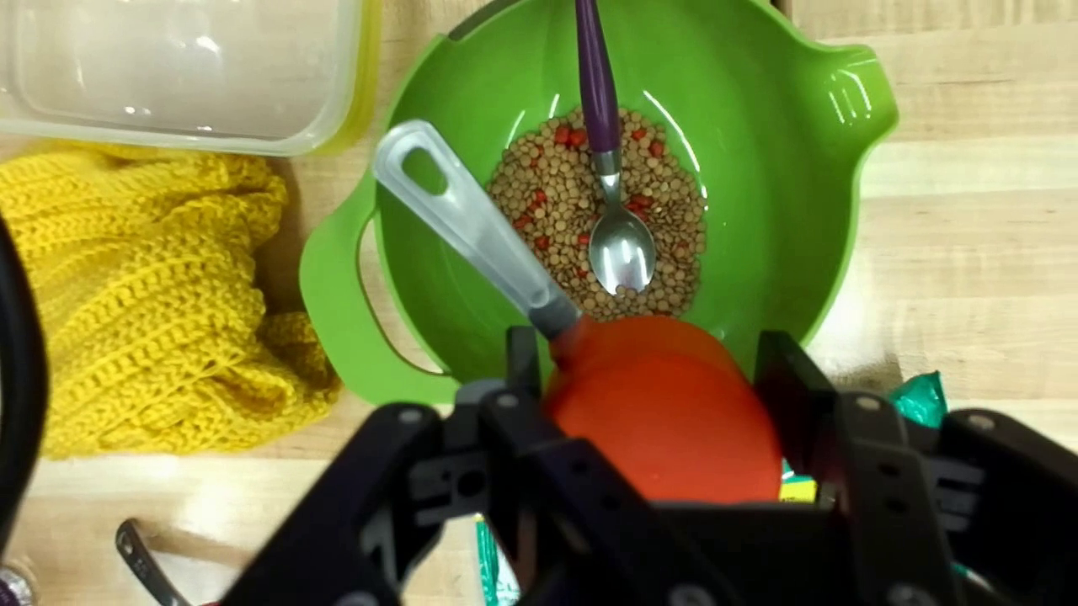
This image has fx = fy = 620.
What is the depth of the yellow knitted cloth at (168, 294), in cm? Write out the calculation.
Physical size: about 14.7 cm
Edges: (143, 149), (196, 453)
Size in the image = sqrt((196 - 143)^2 + (453 - 149)^2) = 309 px
Distance from the camera = focal length * physical size / size in the image = 620 * 14.7 / 309 = 29.5 cm
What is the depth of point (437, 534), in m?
0.12
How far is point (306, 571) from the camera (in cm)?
8.1
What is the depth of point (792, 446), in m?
0.14
